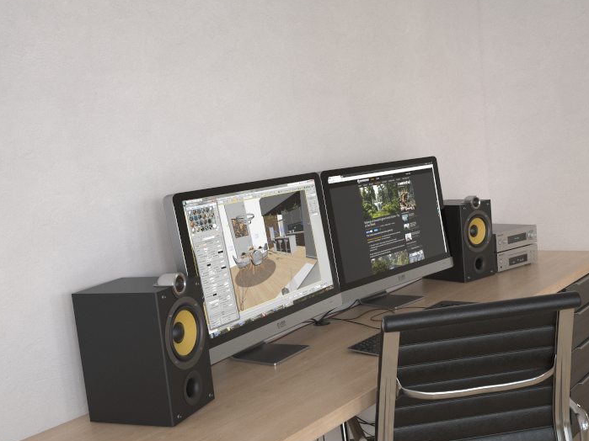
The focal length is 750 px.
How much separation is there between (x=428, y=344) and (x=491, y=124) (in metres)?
2.31

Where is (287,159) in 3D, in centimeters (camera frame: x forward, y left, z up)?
(256, 2, 21)

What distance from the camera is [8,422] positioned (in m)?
1.76

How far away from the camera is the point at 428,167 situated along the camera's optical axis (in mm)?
3003

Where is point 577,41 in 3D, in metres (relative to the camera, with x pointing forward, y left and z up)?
(3.44, -1.31, 0.83)

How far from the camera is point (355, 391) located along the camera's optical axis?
1.87 metres

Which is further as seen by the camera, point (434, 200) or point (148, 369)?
point (434, 200)

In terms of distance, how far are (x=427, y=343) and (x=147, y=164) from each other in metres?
0.92

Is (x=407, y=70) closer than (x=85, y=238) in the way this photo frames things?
No

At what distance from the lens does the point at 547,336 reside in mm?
1724

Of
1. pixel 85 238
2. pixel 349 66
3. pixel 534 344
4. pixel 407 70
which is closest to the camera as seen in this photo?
pixel 534 344

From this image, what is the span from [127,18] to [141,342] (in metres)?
0.88

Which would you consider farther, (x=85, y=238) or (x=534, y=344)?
(x=85, y=238)

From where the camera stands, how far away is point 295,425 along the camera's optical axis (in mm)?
1681

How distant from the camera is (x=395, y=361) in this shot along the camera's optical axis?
168cm

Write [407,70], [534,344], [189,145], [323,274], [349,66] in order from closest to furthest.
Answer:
[534,344] → [189,145] → [323,274] → [349,66] → [407,70]

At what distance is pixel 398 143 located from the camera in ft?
10.2

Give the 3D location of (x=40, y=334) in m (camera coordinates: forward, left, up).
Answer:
(1.82, 0.61, -0.28)

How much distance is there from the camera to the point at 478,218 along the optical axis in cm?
310

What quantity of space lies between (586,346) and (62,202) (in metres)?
2.34

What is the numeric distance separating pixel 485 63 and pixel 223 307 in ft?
7.48

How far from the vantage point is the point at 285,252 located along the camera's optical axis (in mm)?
2316

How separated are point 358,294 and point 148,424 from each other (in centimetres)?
104
